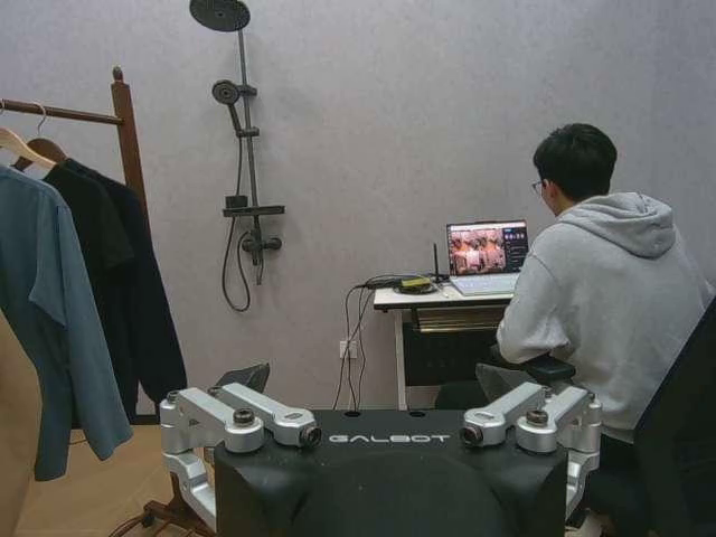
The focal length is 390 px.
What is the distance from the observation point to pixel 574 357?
914mm

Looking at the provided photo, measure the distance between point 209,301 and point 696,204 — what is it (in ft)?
7.14

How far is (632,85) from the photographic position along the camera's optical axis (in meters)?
1.75

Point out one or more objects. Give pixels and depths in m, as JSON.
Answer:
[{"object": "laptop screen", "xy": [487, 247], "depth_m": 1.657}]

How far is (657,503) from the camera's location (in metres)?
0.78

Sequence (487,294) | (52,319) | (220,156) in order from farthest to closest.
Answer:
1. (220,156)
2. (487,294)
3. (52,319)

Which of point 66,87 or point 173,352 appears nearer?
point 173,352

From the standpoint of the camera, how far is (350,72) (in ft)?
5.80

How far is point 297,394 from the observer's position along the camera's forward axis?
197.9cm

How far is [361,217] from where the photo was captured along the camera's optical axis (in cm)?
184.6

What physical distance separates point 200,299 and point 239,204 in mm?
545

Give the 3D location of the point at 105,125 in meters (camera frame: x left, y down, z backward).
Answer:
(1.211, -0.616, -1.854)

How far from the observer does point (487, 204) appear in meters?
1.81

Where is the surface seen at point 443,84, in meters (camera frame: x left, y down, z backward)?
(-0.388, -0.768, -1.760)

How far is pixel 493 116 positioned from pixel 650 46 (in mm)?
738

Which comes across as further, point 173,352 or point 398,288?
point 398,288

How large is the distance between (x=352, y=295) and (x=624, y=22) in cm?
172.2

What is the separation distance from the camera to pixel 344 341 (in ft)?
6.28
